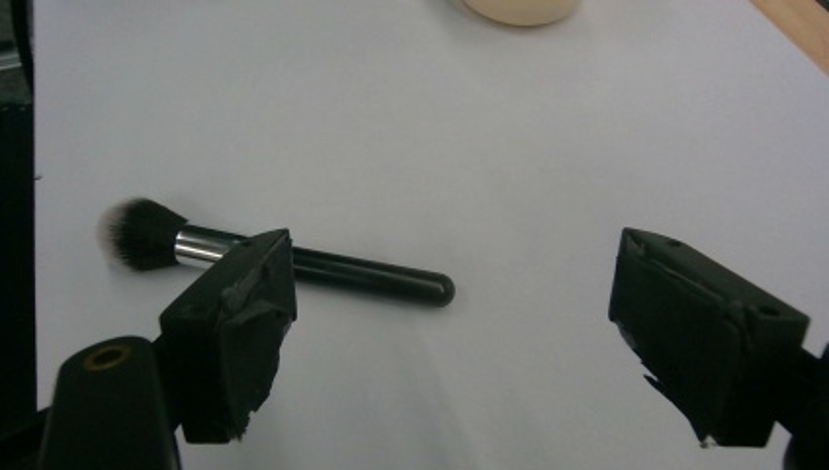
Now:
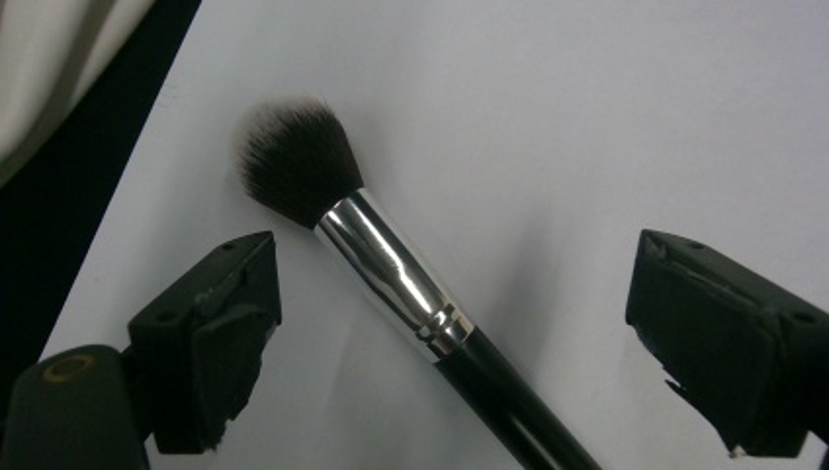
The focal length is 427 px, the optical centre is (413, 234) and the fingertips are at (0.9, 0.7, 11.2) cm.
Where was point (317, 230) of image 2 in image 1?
[180, 258]
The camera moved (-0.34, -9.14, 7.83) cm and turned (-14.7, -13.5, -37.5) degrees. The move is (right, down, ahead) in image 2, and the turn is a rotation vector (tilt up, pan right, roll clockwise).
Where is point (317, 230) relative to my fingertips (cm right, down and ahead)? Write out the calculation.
Same point in image 1: (180, 258)
Lens distortion: small
Corrected for the turn = (180, 258) rotated by (14.7, 13.5, 37.5) degrees = (348, 45)
Parallax in y = 45 - 230 = -185 px
Pixels from centre = 45 - 234 = -189 px
Depth = (focal length * move down - pixels from centre * move ahead) / parallax = (427 * (-9.14) - (-189) * 7.83) / (-185) = (-3902.78 - (-1479.87)) / (-185) = -2422.91 / (-185) = 13.1 cm
Right of the camera = (x - centre x) * depth / focal length = (317 - 413) * 13.1 / 427 = -2.9 cm
Down from the camera = (y - centre y) * depth / focal length = (230 - 234) * 13.1 / 427 = -0.1 cm
From the fingertips = (right, down, depth) - fingertips = (-2.9, -0.1, 13.1) - (0.9, 0.7, 11.2) = (-3.8, -0.8, 1.9) cm
Would the fingertips close on that exact spot? no
